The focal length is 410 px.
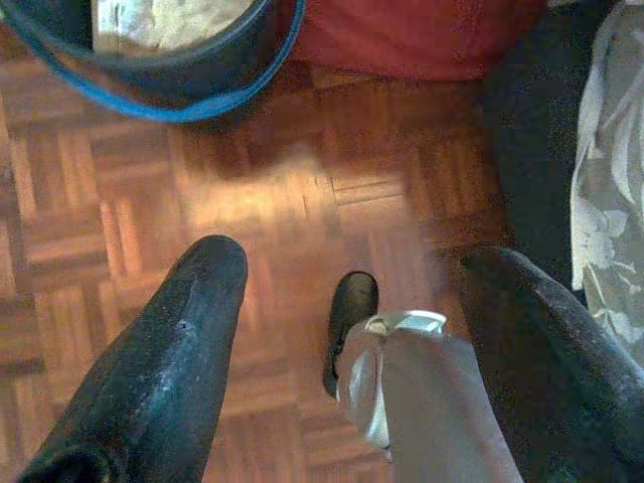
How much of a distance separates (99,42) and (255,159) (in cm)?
25.3

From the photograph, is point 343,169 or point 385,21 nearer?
point 385,21

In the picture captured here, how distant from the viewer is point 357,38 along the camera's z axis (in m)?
0.554

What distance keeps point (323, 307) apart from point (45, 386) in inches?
17.54

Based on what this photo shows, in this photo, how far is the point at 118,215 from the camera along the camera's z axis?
64.2 cm

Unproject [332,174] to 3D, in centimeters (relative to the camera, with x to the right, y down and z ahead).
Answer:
(1.7, -10.8, 65.1)

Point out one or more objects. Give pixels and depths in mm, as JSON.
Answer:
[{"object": "parquet floor", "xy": [121, 221], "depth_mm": 642}]

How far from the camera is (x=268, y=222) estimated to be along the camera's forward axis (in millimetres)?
645

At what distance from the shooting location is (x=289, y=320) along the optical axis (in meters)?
0.640

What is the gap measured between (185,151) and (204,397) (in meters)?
0.635

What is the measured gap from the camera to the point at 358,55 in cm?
59.1

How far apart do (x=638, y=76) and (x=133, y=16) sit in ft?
1.797

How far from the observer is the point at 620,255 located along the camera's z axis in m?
0.422

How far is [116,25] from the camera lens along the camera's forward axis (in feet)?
1.609

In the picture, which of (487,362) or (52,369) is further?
(52,369)

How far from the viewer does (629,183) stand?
1.278ft

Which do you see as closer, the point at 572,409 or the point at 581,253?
the point at 572,409

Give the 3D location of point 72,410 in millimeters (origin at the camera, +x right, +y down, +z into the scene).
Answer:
(-34, 23, 56)
